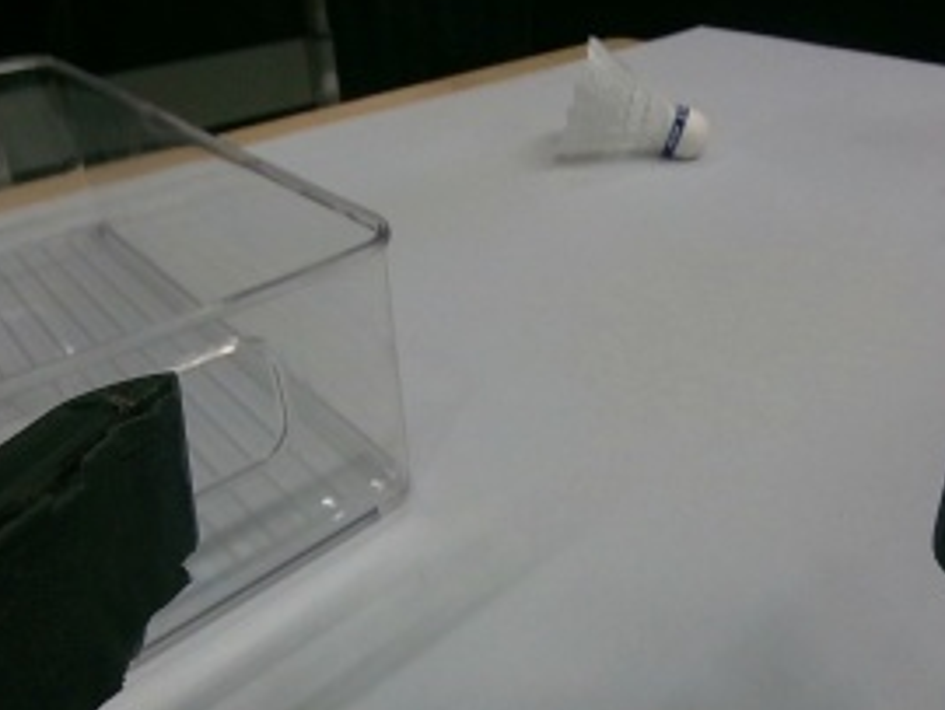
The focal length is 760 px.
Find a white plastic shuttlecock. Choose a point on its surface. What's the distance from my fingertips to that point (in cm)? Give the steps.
Where the fingertips would meet: pixel (558, 428), depth ≈ 11.4 cm
White plastic shuttlecock: pixel (624, 120), depth ≈ 40.2 cm
Forward = object depth − fingertip depth = 40.2 − 11.4 = 28.8 cm
Right of the fingertips ≈ 6.0 cm
Down from the fingertips ≈ -14.4 cm
Distance = √(forward² + right² + down²) = √(28.8² + 6.0² + (-14.4)²) = 32.8 cm
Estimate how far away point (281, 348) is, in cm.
15.6
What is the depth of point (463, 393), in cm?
25.0
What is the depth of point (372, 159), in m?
0.432
